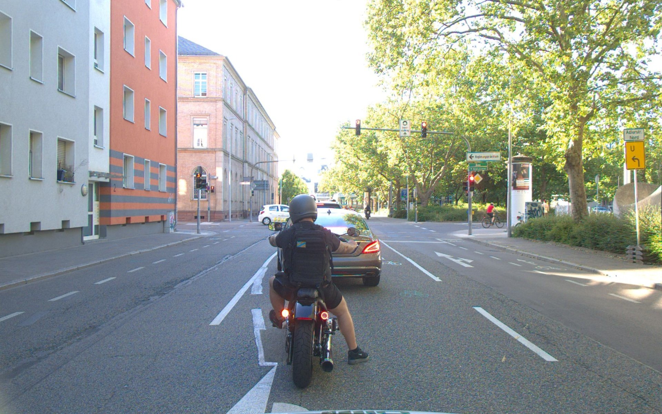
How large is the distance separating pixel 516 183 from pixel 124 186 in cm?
2117

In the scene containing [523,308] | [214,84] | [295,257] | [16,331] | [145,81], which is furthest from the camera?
[214,84]

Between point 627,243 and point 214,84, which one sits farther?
point 214,84

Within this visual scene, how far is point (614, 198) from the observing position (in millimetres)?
18378

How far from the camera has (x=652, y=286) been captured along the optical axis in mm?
11507

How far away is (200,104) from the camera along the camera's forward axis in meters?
48.1

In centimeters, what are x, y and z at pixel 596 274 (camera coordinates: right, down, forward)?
(632, 163, 1354)

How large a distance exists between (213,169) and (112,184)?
1037 inches

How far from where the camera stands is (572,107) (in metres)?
21.1

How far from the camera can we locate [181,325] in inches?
286

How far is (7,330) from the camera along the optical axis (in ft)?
23.3

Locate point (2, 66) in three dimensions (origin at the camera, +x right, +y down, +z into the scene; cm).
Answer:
(-893, -351, 1488)

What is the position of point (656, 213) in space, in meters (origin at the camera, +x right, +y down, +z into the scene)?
(10.00, 0.28, 17.39)

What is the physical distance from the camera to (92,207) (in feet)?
70.6

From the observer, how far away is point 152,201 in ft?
88.4

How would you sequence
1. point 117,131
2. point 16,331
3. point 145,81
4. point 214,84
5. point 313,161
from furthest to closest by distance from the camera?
1. point 313,161
2. point 214,84
3. point 145,81
4. point 117,131
5. point 16,331

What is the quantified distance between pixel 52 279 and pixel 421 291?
7.93 meters

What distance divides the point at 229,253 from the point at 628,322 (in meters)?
13.1

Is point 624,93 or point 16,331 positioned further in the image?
point 624,93

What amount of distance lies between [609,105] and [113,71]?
64.1 feet

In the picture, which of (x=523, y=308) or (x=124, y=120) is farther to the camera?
(x=124, y=120)

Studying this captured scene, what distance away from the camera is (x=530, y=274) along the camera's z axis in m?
13.2

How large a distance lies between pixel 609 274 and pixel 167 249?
14542 mm
